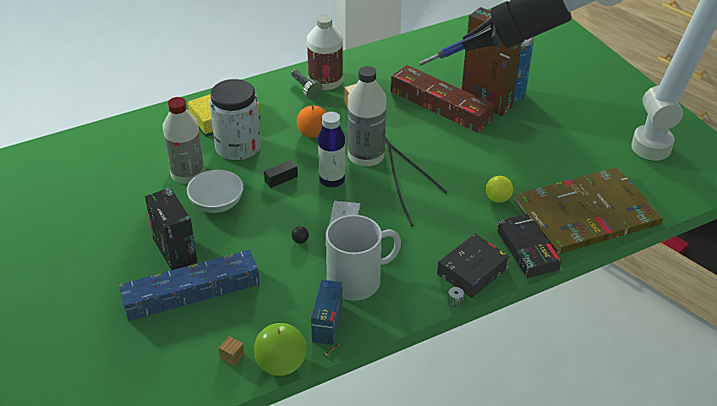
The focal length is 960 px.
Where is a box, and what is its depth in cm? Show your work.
Pixel: (442, 98)
Edge pixels: (393, 74), (491, 121)
Size in pixels = √((491 − 393)² + (121 − 74)²) = 109 px
True size ≈ 21.3 cm
Depth = focal length × true size ÷ size in pixels = 960 × 21.3 ÷ 109 = 187.6 cm
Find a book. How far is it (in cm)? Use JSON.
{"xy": [588, 210], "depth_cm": 160.7}
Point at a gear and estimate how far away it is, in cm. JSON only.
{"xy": [455, 297], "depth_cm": 145.4}
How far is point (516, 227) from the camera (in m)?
1.564
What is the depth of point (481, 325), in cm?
248.0
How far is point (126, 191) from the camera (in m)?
1.656
